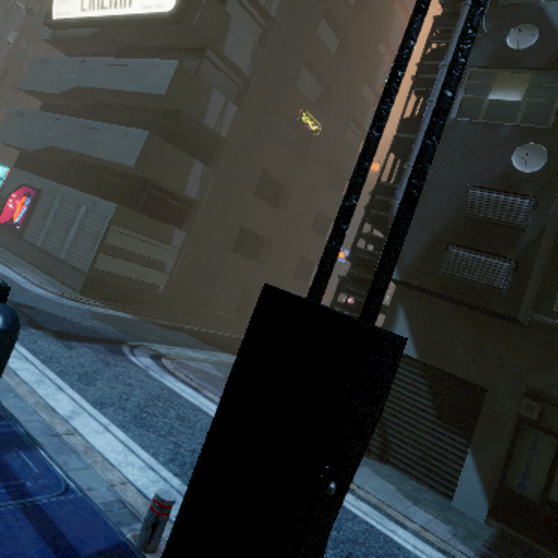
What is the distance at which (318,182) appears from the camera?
27342 mm

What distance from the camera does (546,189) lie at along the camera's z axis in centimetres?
954

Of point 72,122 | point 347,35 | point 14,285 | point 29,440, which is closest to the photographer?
point 29,440

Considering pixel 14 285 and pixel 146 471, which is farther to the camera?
pixel 14 285

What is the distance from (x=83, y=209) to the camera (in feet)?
59.8

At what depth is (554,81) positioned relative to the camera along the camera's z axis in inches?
391

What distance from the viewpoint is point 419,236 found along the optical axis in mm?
10696

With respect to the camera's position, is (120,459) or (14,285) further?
(14,285)

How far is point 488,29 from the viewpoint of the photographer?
423 inches

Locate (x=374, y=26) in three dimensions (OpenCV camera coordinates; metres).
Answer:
(5.67, -15.11, 27.04)

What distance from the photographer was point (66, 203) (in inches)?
745

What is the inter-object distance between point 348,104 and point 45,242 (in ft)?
59.8

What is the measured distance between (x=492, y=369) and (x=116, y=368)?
26.9 ft

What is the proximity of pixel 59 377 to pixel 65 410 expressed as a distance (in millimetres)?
1380

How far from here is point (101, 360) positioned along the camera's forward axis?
10948 mm

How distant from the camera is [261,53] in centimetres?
2053

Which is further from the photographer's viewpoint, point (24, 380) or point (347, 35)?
point (347, 35)

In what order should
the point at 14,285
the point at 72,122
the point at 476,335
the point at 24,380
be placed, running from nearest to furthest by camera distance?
the point at 24,380 < the point at 476,335 < the point at 14,285 < the point at 72,122

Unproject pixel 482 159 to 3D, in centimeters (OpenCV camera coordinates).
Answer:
(439, -263, 1028)

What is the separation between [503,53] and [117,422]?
431 inches

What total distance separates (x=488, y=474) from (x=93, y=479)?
316 inches

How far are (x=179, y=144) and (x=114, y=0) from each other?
7.72 meters

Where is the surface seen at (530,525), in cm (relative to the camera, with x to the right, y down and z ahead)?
(495, 478, 1043)
